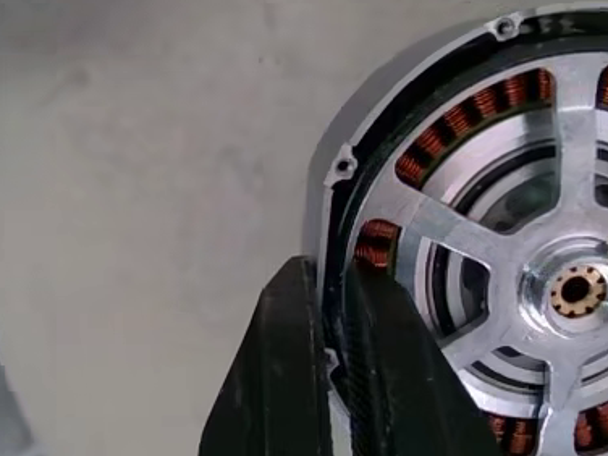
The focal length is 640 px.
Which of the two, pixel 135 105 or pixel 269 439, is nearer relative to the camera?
pixel 269 439

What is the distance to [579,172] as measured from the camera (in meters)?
0.093

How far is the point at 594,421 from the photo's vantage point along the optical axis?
105mm

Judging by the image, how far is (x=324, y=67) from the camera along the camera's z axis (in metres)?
0.196

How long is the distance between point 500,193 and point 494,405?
1.28 inches

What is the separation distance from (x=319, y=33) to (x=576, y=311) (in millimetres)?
128

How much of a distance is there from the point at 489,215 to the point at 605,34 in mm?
30

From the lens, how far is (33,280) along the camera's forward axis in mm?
216

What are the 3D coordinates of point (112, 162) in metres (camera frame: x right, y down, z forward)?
(-0.063, -0.022, 0.206)

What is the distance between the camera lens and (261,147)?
203mm

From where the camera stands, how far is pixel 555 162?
9.5 cm

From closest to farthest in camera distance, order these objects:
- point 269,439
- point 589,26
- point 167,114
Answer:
point 269,439 → point 589,26 → point 167,114

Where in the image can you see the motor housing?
(419, 68)

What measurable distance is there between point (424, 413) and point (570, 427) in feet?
0.142

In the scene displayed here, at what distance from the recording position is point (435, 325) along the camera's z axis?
99 millimetres

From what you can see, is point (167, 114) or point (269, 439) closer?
point (269, 439)

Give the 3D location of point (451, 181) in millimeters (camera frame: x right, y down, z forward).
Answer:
(22, -7, 97)

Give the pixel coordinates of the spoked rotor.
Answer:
[477, 244]

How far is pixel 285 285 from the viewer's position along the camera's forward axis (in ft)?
0.278
